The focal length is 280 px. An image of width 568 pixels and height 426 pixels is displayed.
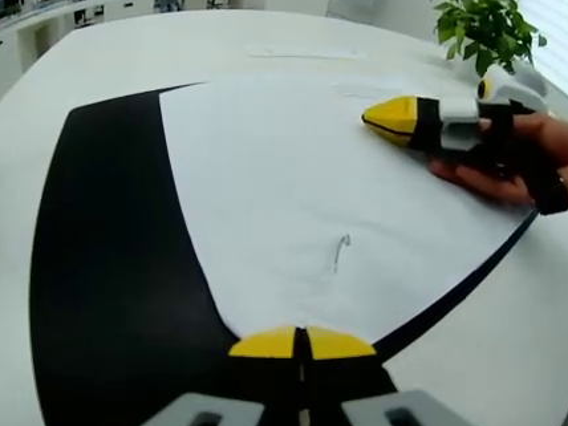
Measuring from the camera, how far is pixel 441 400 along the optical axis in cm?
10.4

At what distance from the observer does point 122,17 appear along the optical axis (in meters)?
1.43

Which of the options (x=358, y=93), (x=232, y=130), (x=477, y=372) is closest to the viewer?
(x=477, y=372)

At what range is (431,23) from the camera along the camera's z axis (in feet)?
6.41

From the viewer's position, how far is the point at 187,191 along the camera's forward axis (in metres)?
0.18

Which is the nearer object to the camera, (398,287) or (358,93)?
(398,287)

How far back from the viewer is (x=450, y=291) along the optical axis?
0.495 feet

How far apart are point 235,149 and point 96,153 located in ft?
0.40

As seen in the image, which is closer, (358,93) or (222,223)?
(222,223)

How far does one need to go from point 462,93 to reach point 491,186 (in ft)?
1.51

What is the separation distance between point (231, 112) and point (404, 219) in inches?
7.16

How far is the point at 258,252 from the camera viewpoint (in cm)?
15.2

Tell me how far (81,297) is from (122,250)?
3.8 cm

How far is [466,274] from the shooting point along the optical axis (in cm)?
15.2

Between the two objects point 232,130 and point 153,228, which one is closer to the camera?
point 153,228

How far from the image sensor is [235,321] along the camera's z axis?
12.4 centimetres

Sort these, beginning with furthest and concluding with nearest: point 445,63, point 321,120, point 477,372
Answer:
point 445,63 → point 321,120 → point 477,372

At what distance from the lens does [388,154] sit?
23.2 centimetres

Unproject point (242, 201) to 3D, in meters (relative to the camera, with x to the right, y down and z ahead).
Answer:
(-0.027, -0.008, 0.177)

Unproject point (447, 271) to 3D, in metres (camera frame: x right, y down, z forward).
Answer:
(0.103, 0.038, 0.152)

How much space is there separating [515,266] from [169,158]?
295mm

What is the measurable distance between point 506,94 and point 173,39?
0.55 meters

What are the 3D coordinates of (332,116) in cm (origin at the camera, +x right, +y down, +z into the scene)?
(4.8, -9.7, 26.7)
